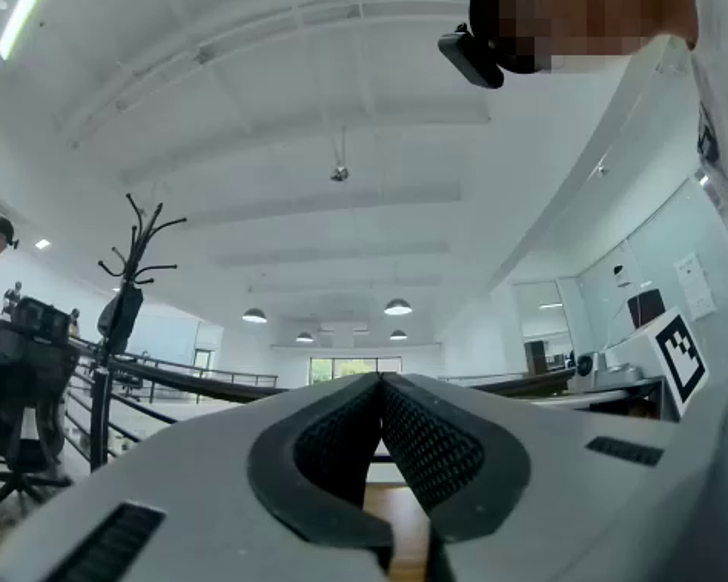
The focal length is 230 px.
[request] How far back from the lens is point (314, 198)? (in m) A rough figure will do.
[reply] Somewhere near 3.03 m.
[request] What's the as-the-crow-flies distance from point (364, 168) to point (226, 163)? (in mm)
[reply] I get 1757 mm.
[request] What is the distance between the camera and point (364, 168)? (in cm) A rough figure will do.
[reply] That's 257 cm.
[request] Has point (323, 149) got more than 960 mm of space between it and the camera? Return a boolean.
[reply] true
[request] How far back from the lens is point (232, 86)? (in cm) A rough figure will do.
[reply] Approximately 160 cm.
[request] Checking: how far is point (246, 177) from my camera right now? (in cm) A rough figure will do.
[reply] Around 267 cm.
